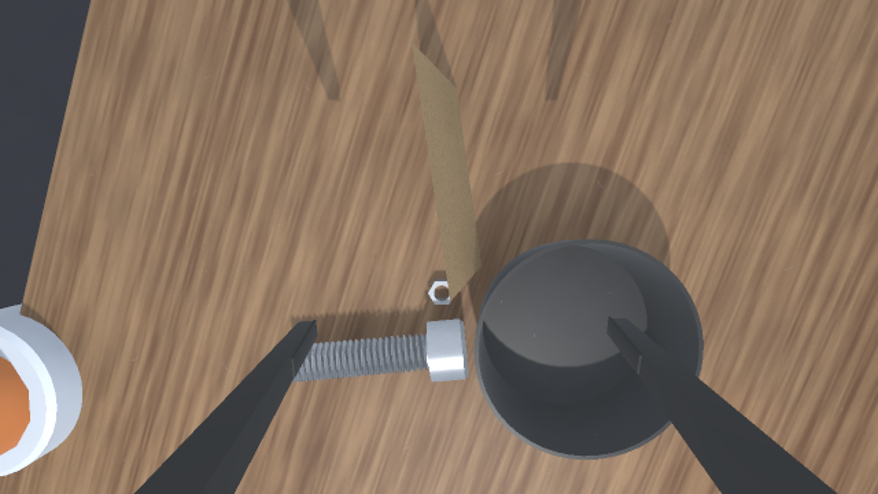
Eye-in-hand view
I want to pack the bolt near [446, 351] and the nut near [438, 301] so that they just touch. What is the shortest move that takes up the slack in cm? 0.8 centimeters
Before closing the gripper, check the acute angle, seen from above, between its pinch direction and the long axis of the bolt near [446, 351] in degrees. 5°
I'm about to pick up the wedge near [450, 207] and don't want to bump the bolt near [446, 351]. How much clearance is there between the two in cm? 2.4 centimeters
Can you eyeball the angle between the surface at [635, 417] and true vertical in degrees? 6°
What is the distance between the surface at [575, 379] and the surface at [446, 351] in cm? 8.0 centimeters
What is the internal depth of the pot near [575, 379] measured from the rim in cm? 4.2 centimeters
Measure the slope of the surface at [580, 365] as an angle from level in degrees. 0°
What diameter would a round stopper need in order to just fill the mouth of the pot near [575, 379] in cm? 9.9 centimeters
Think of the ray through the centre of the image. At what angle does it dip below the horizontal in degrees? 84°
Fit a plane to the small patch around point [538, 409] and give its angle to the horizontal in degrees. 82°
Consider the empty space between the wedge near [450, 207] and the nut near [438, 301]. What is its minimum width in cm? 0.5 centimeters
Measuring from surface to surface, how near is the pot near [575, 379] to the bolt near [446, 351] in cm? 0.5 centimeters
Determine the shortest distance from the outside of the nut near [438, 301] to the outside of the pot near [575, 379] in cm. 1.5 centimeters
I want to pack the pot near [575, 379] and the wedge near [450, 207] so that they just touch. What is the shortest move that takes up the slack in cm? 1.0 centimeters
